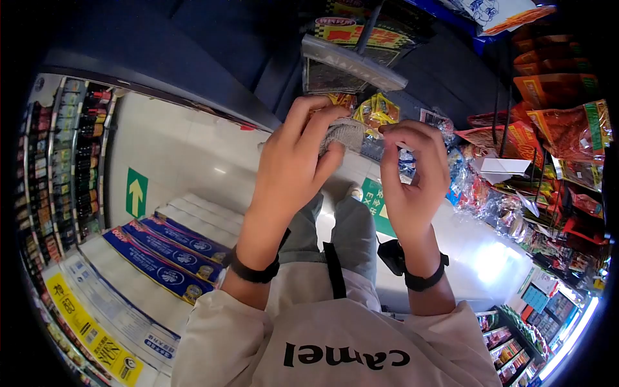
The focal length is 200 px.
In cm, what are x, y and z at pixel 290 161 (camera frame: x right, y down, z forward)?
(-2.1, -2.5, 16.2)

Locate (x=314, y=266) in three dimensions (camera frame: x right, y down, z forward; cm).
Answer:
(-0.5, 17.2, 43.5)

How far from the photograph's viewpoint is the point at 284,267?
1.423 ft

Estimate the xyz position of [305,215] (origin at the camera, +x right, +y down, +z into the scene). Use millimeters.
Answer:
(-44, 98, 839)

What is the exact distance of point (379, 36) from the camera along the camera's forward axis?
7.83 inches

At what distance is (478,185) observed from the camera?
983mm

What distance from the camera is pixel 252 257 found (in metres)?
0.207

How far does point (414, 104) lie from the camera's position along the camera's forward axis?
0.922m

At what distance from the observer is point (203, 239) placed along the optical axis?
0.809 metres

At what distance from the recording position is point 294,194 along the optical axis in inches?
7.17

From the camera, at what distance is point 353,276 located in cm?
46.7

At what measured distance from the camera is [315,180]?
184 mm
